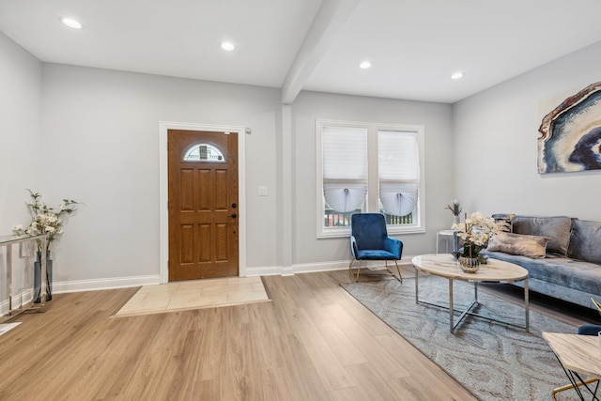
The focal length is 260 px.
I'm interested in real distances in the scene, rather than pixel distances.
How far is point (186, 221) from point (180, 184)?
0.52 meters

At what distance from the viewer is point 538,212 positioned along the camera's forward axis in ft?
11.5

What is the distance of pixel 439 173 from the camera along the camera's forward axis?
4773 mm

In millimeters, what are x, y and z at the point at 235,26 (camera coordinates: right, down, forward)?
(-654, -1740, 2643)

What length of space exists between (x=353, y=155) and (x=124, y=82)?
3.45 meters

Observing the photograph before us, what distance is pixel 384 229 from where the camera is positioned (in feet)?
13.7

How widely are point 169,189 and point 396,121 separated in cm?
381

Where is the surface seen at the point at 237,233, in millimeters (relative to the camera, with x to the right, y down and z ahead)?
(-935, 485, 3891)

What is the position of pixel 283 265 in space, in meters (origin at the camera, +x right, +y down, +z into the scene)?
(-0.26, 0.98, 3.99)

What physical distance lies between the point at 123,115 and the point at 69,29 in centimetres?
103

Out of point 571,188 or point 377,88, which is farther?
point 377,88

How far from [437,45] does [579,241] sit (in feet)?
8.82

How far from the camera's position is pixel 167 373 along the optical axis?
5.93 feet

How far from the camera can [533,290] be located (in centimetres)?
289

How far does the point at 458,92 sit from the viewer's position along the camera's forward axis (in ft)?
14.2

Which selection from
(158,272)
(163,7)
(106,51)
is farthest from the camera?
(158,272)

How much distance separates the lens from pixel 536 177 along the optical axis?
3.53 metres

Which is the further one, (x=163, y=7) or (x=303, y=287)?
(x=303, y=287)

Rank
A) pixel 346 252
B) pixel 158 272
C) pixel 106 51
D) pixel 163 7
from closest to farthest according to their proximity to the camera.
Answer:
pixel 163 7 < pixel 106 51 < pixel 158 272 < pixel 346 252

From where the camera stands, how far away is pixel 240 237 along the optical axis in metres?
3.90

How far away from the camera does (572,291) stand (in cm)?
250

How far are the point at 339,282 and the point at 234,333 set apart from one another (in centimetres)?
175

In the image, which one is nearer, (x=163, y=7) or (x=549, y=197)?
(x=163, y=7)
